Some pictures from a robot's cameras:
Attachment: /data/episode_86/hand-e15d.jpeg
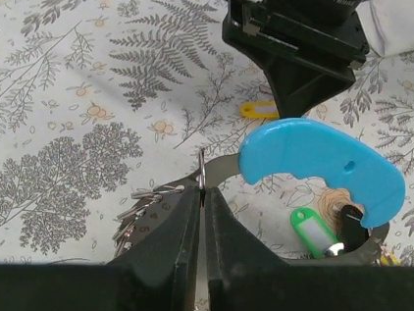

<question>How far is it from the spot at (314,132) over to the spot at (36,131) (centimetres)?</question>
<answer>about 24.2 centimeters</answer>
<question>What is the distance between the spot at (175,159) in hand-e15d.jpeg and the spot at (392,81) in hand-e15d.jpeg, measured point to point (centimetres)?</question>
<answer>about 23.0 centimeters</answer>
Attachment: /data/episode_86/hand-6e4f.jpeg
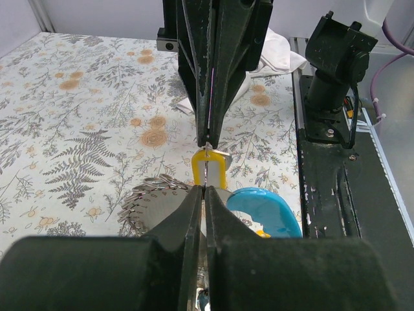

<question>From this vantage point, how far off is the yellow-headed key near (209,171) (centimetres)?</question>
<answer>about 15.5 centimeters</answer>
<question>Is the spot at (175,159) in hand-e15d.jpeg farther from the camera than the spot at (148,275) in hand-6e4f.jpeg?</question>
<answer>yes</answer>
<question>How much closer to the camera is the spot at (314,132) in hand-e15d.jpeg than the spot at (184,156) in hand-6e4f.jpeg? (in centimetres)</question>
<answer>23.0 centimeters</answer>
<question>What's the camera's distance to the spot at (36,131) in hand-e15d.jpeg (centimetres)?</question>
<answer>about 31.6 centimeters</answer>
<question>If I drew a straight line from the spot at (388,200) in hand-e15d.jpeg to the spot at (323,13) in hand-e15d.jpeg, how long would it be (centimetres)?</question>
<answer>about 11.8 centimeters</answer>
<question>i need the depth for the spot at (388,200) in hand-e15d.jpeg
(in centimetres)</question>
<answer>about 19.9 centimeters</answer>
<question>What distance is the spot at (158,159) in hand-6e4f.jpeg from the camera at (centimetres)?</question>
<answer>about 38.7 centimeters</answer>
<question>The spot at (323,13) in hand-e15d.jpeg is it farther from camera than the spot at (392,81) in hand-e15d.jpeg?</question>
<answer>no</answer>
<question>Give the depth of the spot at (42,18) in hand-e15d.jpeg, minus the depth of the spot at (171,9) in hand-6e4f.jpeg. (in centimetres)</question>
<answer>20.1 centimeters</answer>
